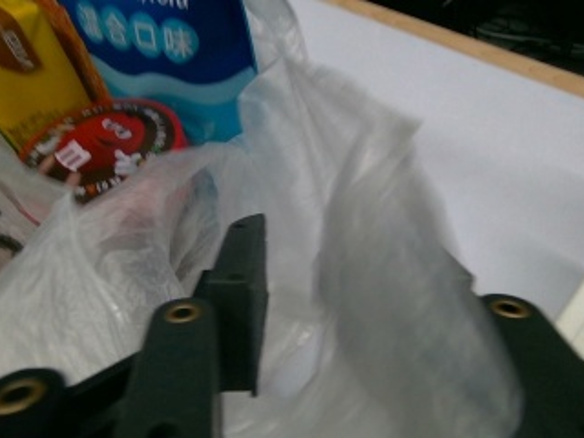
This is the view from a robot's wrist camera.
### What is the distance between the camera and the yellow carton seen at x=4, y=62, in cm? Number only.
15.6

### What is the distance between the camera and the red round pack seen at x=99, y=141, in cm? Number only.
14.9

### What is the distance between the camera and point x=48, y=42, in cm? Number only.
16.4

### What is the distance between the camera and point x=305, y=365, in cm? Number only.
16.4

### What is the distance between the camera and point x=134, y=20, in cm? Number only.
15.0

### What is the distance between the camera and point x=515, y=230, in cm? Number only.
20.8

